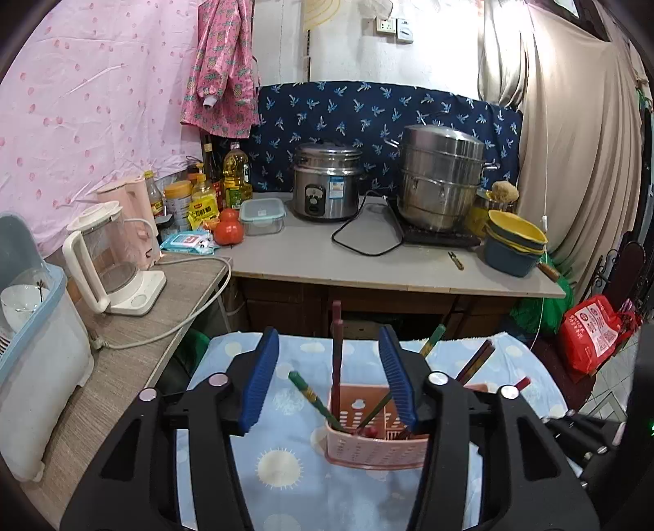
Prompt: Along the viewing direction, how far away is the point at (297, 437)? (in metres)
Response: Maybe 0.311 meters.

Prompt: distance camera the point at (281, 227)
(in metres)
Response: Somewhere near 0.805 meters.

Prompt: Along the viewing direction, how far away is the point at (323, 369)? (in metres)
Response: Looks like 0.398 meters.

Prompt: Which is more close to camera, the point at (240, 380) or the point at (151, 369)?
Response: Should be the point at (240, 380).

Prompt: Quick one: depth of the point at (283, 267)? (in metres)
Response: Close to 0.645 meters.

Prompt: What's the depth to the point at (444, 191)? (in metres)
Response: Looks like 0.663 meters.

Prompt: Measure how far the point at (297, 437) and the point at (444, 191) are from each other. (in metres)
Response: That's roughly 0.708 meters.

